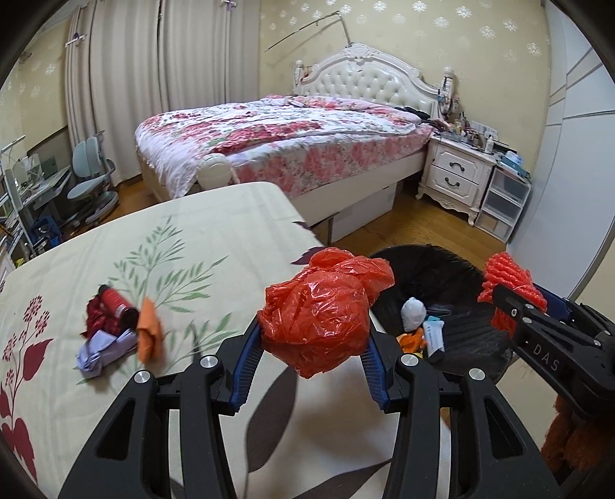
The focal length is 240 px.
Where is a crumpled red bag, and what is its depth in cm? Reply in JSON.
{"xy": [321, 315], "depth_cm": 9.3}
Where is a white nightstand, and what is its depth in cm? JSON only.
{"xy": [456, 173], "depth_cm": 140.9}
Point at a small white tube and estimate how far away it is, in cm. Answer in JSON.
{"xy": [434, 338], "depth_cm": 32.5}
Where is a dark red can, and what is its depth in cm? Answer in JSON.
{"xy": [117, 305], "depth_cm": 15.8}
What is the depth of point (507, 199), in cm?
123.0
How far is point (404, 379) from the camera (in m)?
0.070
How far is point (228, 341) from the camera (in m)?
0.090
